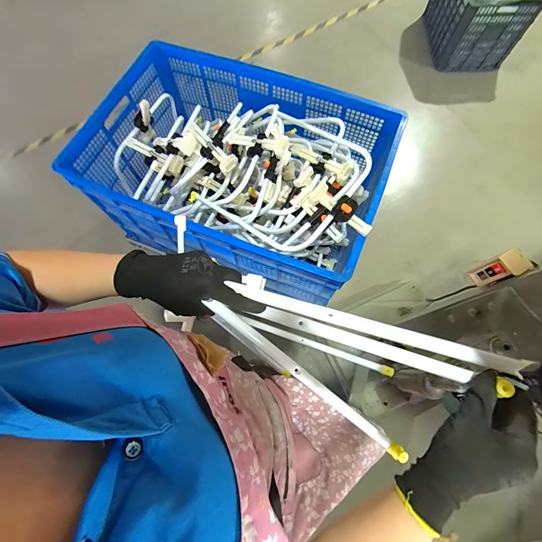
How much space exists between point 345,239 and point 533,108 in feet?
5.871

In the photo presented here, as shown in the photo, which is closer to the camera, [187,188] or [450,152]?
[187,188]

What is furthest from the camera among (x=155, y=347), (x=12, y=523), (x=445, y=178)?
(x=445, y=178)

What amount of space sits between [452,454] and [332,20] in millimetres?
2662

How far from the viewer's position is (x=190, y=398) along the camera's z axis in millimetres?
216

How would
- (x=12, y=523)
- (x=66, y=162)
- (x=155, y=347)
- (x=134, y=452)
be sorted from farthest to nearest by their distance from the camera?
1. (x=66, y=162)
2. (x=155, y=347)
3. (x=134, y=452)
4. (x=12, y=523)

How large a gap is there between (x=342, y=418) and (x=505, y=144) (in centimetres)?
201.9

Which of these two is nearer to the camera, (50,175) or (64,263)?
(64,263)

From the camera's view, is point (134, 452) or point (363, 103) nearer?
point (134, 452)

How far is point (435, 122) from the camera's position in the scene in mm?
1741

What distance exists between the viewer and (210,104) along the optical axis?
1.290m

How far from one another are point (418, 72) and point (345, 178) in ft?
5.276

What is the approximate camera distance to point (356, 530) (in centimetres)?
27.4

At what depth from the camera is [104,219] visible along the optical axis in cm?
214.9

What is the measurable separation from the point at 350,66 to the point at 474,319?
1884 millimetres

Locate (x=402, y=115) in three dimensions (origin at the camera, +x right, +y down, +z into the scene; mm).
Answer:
(444, -526, 977)

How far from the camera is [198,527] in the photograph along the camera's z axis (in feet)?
0.535

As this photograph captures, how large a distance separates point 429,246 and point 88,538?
1756 millimetres

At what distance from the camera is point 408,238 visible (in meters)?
1.563

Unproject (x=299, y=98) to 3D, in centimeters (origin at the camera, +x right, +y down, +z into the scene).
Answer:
(10.8, -65.6, 109.3)

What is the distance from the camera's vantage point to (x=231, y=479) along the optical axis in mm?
190

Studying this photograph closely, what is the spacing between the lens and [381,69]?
6.529ft

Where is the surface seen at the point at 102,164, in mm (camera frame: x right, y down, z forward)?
(-644, -408, 1093)
